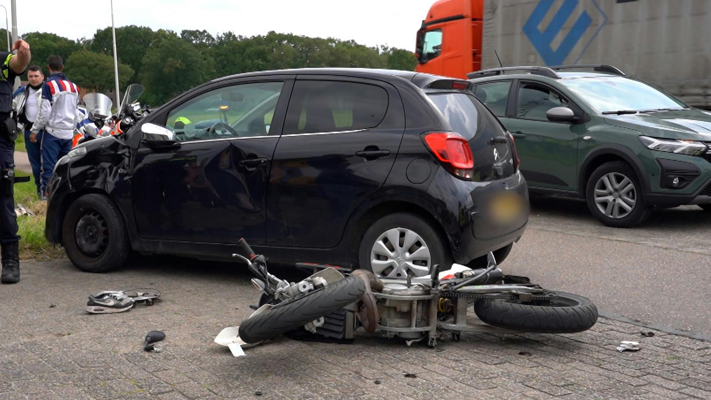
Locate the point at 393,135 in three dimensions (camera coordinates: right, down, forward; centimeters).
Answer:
(27, -45, 578)

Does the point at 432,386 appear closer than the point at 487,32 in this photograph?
Yes

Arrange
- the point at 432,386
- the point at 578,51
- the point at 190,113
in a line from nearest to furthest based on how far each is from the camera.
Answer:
1. the point at 432,386
2. the point at 190,113
3. the point at 578,51

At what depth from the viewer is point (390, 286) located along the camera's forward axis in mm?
4817

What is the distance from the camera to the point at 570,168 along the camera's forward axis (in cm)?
955

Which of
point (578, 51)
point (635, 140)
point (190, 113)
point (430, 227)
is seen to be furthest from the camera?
point (578, 51)

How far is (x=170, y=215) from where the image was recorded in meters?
6.49

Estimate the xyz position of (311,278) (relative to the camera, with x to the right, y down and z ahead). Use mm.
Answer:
(-248, 442, 4680)

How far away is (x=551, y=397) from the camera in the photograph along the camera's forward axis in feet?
13.0

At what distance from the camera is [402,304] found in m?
4.69

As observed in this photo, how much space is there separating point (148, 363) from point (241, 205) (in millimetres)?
2002

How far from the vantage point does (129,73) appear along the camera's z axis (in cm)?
7412

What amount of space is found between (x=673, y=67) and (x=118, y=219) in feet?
32.6

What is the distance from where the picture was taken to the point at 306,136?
608 cm

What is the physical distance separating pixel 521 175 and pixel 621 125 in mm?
3176

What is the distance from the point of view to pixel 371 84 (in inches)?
238

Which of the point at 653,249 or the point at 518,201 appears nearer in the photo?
the point at 518,201

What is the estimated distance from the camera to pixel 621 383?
417cm

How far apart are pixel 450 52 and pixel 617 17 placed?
4521 millimetres

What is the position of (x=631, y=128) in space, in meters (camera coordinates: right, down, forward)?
(2.95, -0.76, 8.99)

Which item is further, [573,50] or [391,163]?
[573,50]

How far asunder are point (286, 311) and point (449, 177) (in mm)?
1770

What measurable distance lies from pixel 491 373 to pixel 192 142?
3.23 metres
